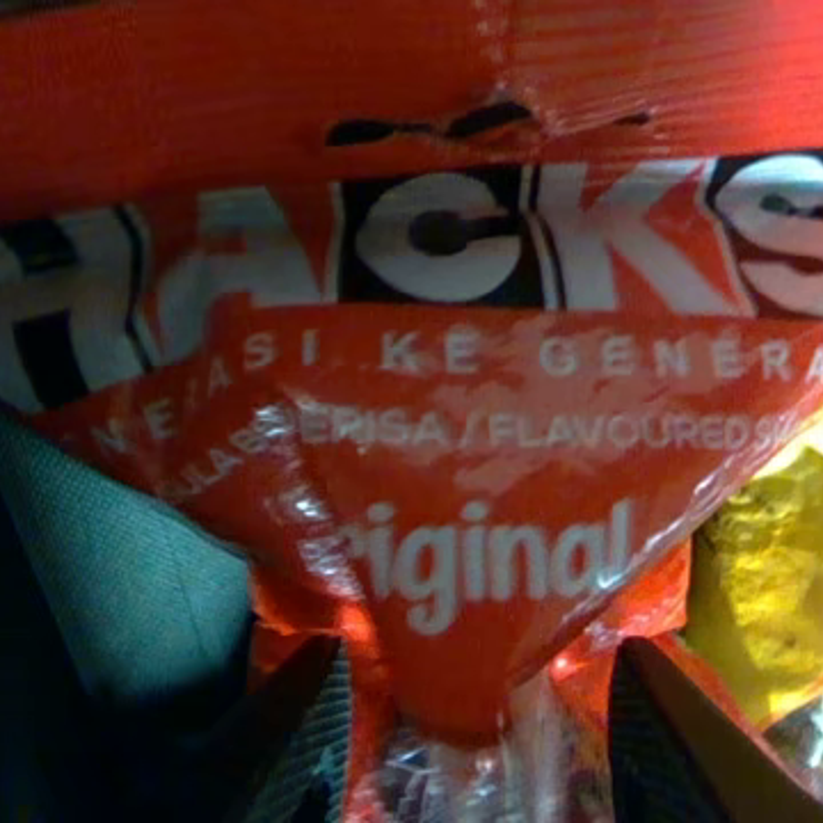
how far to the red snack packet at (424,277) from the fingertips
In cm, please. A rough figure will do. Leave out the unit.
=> 5
